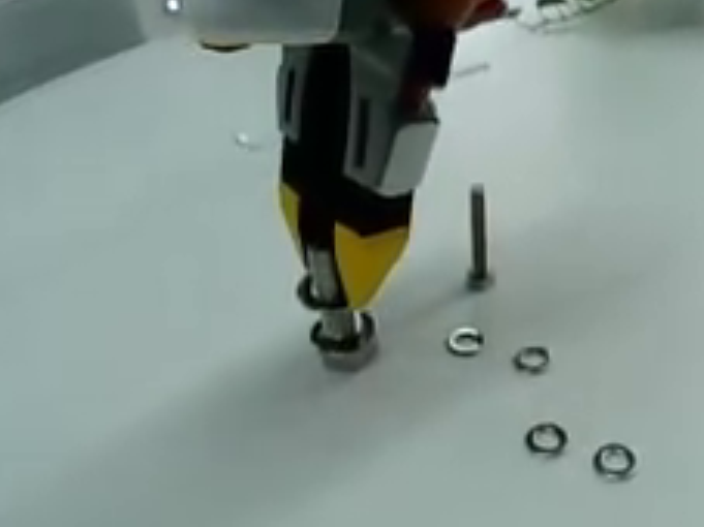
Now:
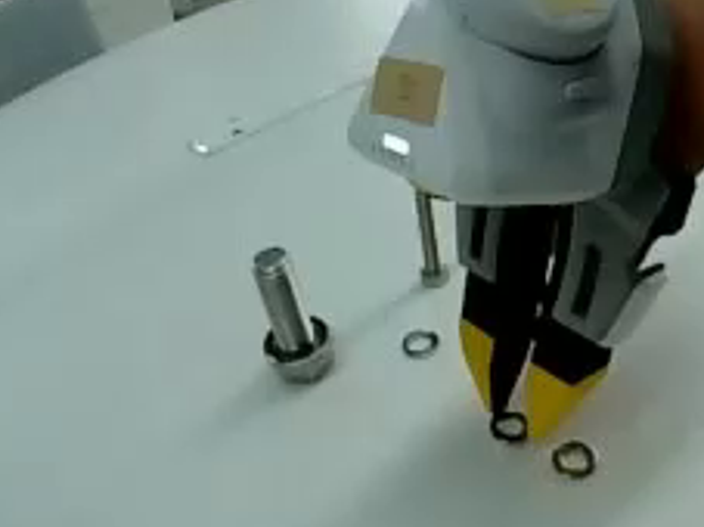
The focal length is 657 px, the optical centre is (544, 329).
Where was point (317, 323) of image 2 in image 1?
[365, 317]
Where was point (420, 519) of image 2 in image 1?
[459, 512]
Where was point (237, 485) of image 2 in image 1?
[273, 467]
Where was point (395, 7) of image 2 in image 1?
hidden
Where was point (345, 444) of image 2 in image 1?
[386, 435]
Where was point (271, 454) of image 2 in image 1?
[310, 439]
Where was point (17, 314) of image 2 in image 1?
[50, 286]
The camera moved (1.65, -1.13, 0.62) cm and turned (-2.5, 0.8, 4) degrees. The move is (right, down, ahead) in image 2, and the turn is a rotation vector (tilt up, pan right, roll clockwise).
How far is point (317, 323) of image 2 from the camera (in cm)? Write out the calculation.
Match in image 1: (365, 317)
Lens distortion: too large to triangulate
Depth by eye ≈ 31.0 cm
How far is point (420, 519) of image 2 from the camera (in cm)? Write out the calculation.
Match in image 1: (459, 512)
Lens distortion: too large to triangulate
Depth by eye ≈ 24.9 cm
